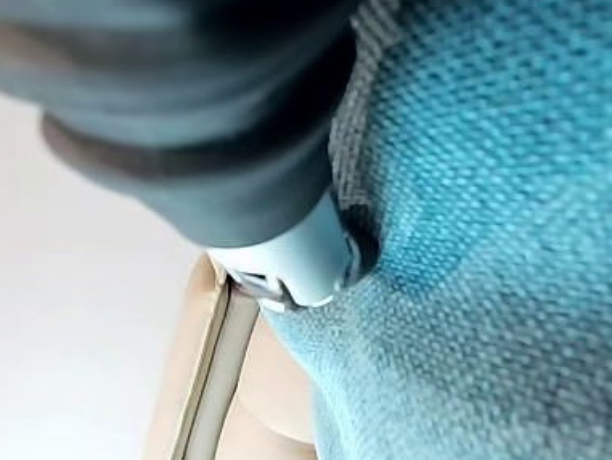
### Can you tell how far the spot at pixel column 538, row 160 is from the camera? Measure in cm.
7.8 centimetres

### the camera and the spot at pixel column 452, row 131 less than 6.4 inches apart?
Yes

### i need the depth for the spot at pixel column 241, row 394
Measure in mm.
935 millimetres

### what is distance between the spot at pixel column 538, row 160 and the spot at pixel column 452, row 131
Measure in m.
0.016 metres

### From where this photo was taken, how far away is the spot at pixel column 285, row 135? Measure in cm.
7.9 centimetres

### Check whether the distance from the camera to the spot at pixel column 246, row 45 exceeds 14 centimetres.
No

